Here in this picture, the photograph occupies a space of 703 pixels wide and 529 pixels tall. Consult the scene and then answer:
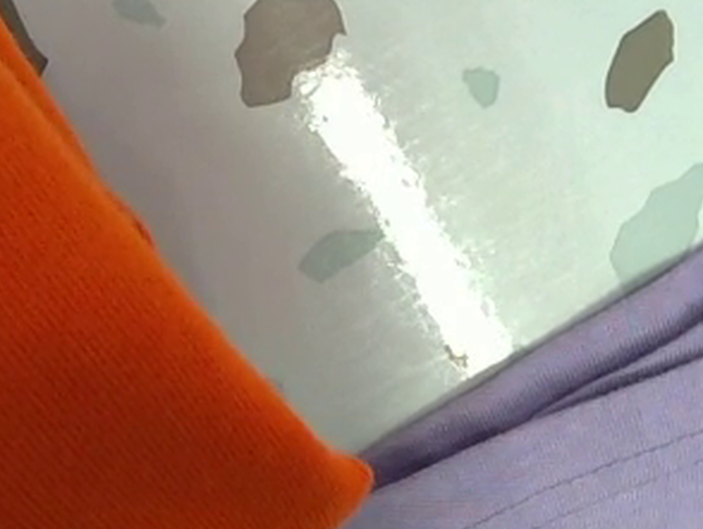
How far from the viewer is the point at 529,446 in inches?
5.89

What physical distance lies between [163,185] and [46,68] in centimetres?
2.1

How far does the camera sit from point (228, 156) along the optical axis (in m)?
0.13

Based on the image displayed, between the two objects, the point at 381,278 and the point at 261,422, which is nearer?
the point at 261,422

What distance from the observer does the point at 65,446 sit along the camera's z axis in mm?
92

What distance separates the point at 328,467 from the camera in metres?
0.10

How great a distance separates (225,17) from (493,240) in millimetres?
49

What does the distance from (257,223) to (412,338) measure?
3.0cm

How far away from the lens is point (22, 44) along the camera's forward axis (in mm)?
123

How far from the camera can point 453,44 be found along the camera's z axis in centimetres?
13.3

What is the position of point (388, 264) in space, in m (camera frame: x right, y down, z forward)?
(0.005, 0.000, 0.139)

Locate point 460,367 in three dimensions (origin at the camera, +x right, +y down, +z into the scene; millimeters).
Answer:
(17, 16, 145)

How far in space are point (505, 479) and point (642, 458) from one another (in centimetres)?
2.3

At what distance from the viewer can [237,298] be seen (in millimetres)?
136

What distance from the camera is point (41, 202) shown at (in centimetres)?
9.2

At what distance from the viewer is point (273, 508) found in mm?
100

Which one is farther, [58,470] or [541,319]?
[541,319]

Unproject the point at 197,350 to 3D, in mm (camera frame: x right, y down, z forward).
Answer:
(-16, 9, 97)

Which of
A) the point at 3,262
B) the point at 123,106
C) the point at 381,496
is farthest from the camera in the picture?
the point at 381,496

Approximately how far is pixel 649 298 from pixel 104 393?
0.09m

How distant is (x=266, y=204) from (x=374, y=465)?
4.5 cm

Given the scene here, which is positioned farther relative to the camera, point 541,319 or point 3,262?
point 541,319

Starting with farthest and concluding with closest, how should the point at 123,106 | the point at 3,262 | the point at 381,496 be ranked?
1. the point at 381,496
2. the point at 123,106
3. the point at 3,262
